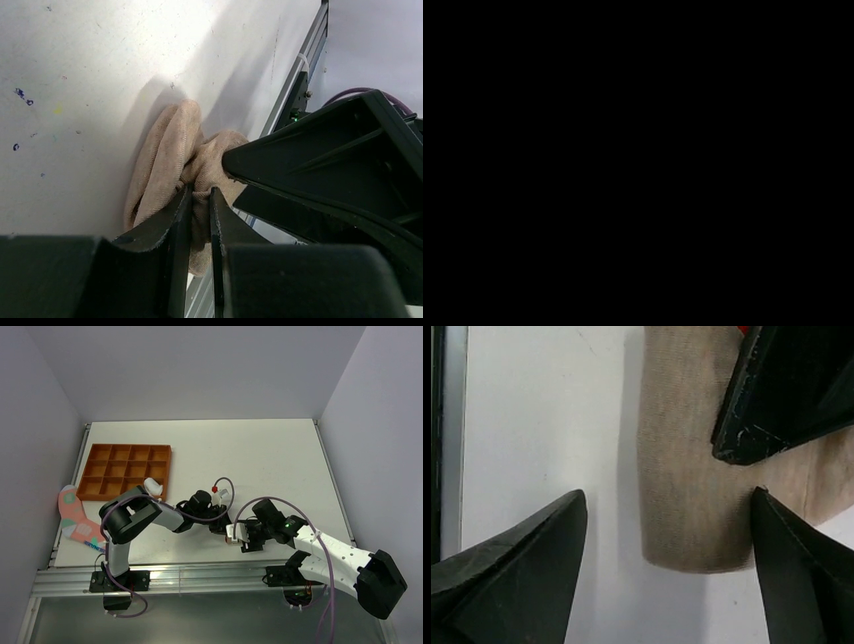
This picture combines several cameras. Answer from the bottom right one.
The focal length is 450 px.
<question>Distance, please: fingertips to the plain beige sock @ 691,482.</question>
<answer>0.012 metres.</answer>
